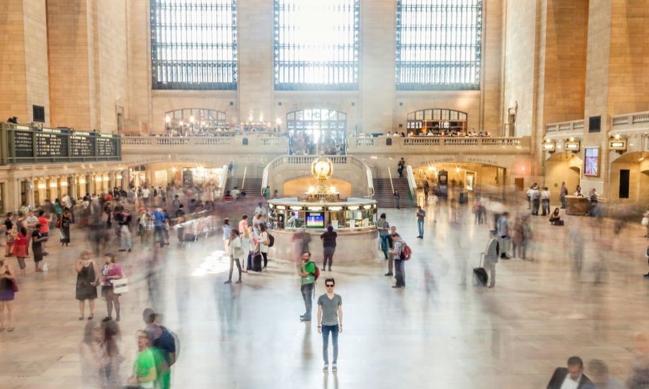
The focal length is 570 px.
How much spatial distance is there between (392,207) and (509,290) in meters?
19.1

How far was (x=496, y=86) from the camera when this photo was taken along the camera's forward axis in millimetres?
47562

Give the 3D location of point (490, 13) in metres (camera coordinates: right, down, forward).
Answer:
(13.81, -15.06, 47.38)

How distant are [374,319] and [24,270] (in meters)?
9.69

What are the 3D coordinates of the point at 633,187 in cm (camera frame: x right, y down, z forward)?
(1559, -38, 2873)

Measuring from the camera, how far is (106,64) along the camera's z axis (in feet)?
135

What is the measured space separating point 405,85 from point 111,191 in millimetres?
25859

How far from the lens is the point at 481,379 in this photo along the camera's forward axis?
8.02 metres

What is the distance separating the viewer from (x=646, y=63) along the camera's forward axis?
28891mm

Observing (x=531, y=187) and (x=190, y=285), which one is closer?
(x=190, y=285)

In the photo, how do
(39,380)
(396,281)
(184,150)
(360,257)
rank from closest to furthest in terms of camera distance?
1. (39,380)
2. (396,281)
3. (360,257)
4. (184,150)

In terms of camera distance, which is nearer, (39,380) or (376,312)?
(39,380)

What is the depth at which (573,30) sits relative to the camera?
36.8 meters

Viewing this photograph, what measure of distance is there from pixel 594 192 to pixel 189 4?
3553cm

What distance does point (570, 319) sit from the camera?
10.9 meters

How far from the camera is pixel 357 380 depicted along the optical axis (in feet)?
26.2

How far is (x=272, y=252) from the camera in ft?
55.9

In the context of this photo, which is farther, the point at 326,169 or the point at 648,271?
the point at 326,169

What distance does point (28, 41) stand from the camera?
31.4 metres

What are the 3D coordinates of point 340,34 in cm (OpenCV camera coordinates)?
(135, -1359, 4812)

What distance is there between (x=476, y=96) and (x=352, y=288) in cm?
3843

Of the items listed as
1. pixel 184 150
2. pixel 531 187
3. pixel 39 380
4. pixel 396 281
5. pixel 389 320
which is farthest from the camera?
pixel 184 150

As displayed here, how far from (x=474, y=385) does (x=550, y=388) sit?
198cm
